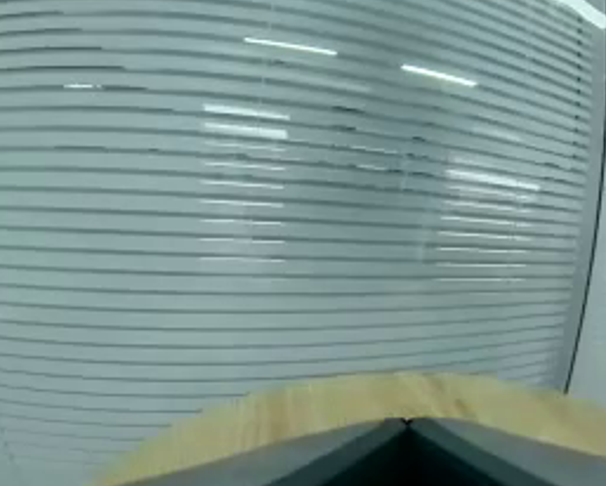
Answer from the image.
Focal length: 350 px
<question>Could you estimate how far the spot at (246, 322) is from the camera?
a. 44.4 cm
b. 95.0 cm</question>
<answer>a</answer>
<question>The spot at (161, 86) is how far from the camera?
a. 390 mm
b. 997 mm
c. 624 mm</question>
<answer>a</answer>
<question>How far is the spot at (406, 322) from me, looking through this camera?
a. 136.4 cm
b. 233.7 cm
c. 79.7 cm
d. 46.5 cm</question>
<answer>d</answer>
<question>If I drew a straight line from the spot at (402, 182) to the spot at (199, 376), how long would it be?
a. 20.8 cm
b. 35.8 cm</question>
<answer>b</answer>
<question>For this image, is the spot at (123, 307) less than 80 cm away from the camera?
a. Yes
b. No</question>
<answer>a</answer>
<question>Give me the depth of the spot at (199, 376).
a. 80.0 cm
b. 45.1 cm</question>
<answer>b</answer>
